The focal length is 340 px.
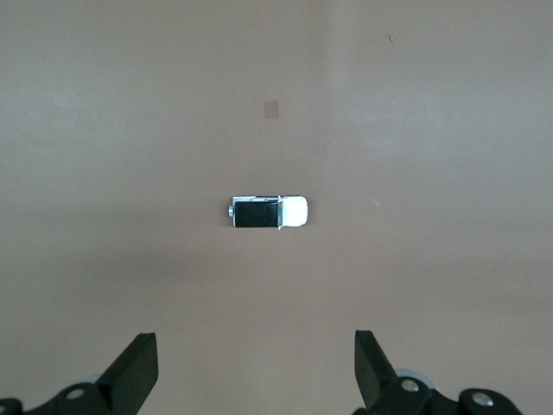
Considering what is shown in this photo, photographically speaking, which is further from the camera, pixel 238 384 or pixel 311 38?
pixel 238 384

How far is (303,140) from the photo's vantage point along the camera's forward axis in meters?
0.575

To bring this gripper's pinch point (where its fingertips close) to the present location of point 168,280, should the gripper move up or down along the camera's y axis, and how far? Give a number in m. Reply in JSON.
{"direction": "down", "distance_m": 0.063}

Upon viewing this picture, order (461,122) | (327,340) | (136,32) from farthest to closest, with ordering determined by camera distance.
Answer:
(327,340)
(461,122)
(136,32)

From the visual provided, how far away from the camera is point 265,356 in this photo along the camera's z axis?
2.083 ft

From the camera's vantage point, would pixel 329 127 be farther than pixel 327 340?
No

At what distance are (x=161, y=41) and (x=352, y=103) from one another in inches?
13.07

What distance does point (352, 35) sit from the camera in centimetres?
55.0

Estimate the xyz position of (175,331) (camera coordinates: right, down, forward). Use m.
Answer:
(-0.192, 0.224, 0.621)

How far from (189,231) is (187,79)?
25.6cm

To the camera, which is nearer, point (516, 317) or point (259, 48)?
point (259, 48)

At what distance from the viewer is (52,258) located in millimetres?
590

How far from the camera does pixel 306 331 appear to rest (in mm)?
629

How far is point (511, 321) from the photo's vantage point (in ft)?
2.102

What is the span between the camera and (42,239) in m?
0.584

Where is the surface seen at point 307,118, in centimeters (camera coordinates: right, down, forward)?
(4.8, -15.7, 56.9)

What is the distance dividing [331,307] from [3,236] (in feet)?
1.955

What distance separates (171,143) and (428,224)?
18.71 inches

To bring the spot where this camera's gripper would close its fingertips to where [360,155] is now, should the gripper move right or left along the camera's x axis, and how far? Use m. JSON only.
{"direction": "right", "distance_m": 0.152}

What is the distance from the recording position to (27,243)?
584mm

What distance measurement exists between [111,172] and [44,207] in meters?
0.133

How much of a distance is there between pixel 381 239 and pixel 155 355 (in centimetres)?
50.7

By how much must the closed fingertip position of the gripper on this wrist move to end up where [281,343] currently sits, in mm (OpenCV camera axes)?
(14, 188, 468)

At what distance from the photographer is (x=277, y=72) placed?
0.555 m

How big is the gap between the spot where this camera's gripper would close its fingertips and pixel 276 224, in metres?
0.387

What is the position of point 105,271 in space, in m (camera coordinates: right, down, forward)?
(-0.311, 0.109, 0.598)

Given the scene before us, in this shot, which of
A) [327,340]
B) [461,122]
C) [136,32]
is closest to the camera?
[136,32]
